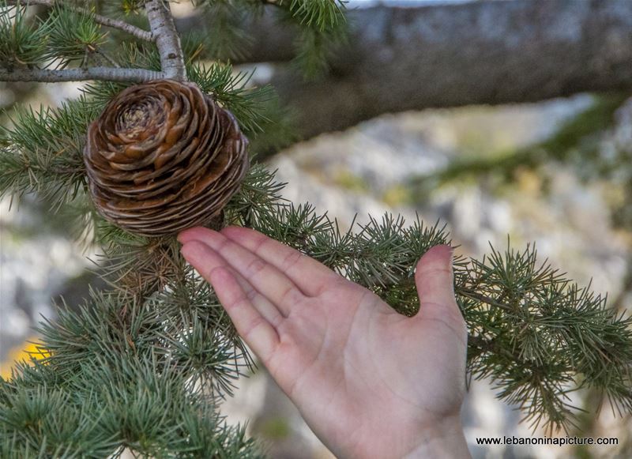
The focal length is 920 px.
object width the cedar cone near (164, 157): 7.5 centimeters.
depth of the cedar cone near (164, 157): 42.3 centimeters.
